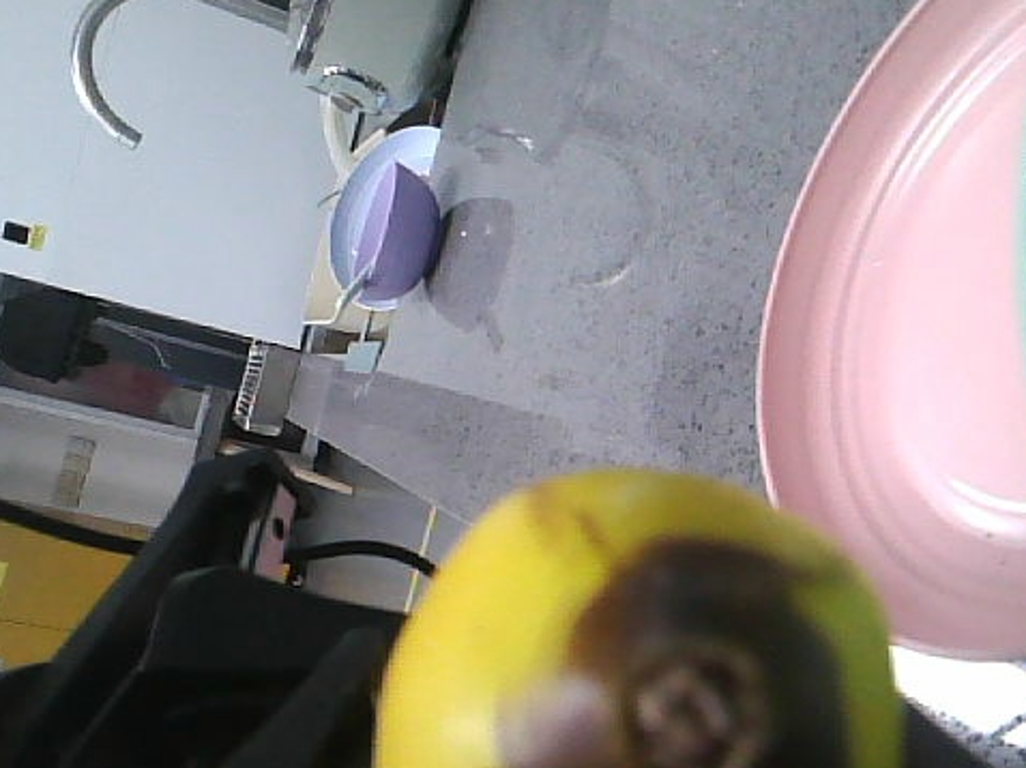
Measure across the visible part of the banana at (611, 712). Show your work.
Actual size ~ 3.9 cm
Opposite edges: (378, 712), (900, 712)
Size in pixels = 900 - 378 = 522 px
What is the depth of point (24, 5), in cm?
157.9
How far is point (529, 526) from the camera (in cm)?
8.2
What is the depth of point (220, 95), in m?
1.643
